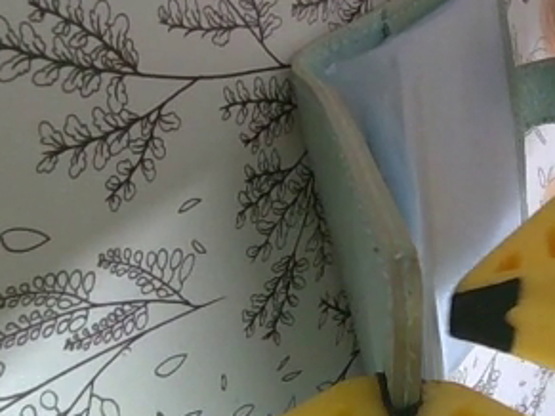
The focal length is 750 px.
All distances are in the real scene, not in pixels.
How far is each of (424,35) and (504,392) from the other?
13.8 cm

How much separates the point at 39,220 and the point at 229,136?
3.7cm

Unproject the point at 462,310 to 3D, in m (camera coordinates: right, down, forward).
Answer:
(0.040, 0.022, 0.158)

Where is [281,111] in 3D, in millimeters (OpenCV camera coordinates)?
(1, -18, 142)

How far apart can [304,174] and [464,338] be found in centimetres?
5.3

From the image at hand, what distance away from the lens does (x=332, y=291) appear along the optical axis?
16.5cm

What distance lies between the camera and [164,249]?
4.98 inches

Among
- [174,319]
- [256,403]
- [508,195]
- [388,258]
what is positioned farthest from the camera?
[508,195]

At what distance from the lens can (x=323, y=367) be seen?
166 mm

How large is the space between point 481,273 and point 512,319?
1.3cm

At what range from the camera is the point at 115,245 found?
0.391ft

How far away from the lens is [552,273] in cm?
14.8

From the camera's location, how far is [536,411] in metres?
0.278

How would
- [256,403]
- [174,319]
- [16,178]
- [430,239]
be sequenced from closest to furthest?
1. [16,178]
2. [174,319]
3. [256,403]
4. [430,239]

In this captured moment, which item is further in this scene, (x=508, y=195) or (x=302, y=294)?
(x=508, y=195)

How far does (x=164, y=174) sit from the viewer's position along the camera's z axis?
0.124 metres

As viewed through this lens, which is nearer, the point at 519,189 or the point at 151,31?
the point at 151,31

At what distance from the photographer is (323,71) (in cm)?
14.3

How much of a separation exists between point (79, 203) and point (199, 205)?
0.023m

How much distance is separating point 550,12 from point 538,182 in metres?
0.058

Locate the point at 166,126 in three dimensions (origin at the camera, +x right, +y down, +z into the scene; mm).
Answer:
(-17, -13, 122)

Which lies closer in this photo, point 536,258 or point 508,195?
point 536,258

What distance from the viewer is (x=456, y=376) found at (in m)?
0.218
